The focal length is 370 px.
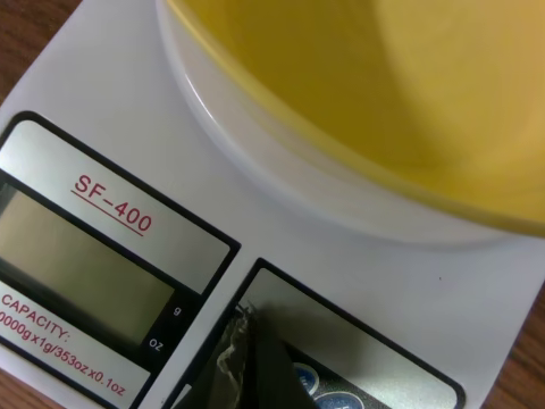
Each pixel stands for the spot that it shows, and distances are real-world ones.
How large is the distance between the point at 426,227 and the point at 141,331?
0.254ft

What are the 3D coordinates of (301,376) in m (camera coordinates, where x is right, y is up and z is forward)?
(0.008, -0.046, 0.098)

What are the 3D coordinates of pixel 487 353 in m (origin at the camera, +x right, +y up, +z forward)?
(0.059, -0.041, 0.103)

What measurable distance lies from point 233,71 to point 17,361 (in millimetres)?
93

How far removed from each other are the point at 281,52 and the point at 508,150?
0.186 feet

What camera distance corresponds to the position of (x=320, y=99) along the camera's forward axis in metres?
0.087

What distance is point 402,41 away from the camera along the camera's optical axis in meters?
0.090

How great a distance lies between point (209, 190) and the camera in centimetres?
9.6

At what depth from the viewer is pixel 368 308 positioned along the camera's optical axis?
9.9cm

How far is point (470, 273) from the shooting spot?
10.3 centimetres

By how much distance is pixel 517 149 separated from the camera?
8.5 cm

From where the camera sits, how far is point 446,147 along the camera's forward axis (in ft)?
0.285

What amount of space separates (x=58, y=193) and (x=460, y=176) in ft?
0.322

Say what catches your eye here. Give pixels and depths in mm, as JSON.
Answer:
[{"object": "scale", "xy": [89, 78], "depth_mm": 95}]

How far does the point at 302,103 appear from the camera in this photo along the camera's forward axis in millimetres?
87
